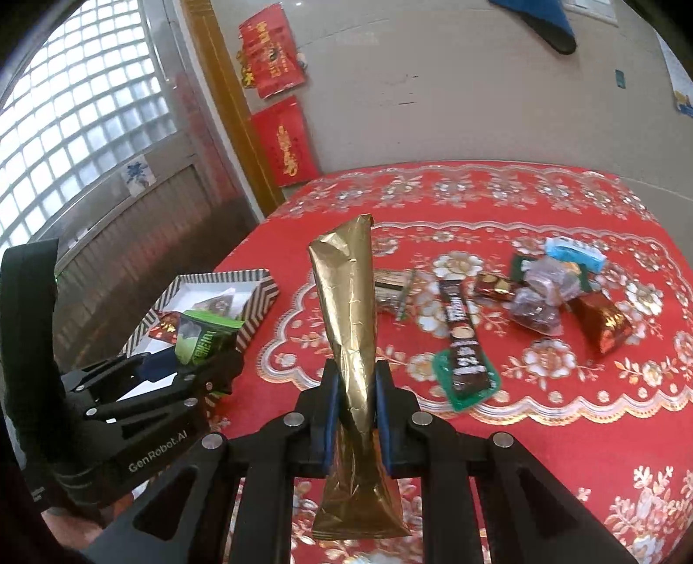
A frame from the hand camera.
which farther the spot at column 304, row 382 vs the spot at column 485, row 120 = The spot at column 485, row 120
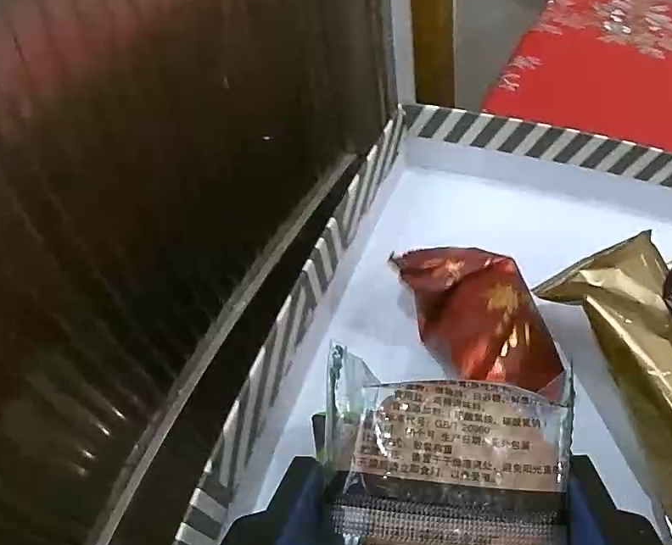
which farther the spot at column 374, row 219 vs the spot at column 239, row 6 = The spot at column 239, row 6
